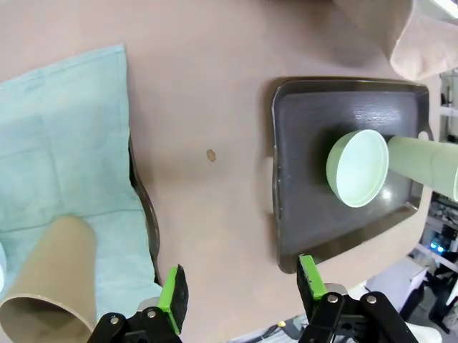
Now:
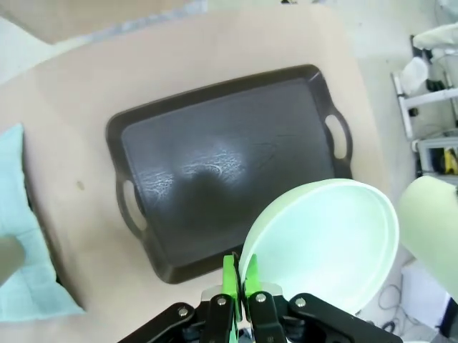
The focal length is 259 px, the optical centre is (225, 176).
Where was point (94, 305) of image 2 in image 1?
hidden
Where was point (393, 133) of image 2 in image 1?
hidden
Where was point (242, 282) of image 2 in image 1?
on the gripper
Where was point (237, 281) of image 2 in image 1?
on the gripper
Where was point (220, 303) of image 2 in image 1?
on the gripper
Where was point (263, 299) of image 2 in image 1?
on the gripper
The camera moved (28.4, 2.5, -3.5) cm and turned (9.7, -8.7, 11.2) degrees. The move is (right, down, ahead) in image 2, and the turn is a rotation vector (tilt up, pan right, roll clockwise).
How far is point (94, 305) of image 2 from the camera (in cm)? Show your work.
In image 1: hidden, so can't triangulate
Depth by eye ~ 38.6 cm
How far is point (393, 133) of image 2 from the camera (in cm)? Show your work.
In image 1: hidden, so can't triangulate
Depth by eye ~ 152.6 cm
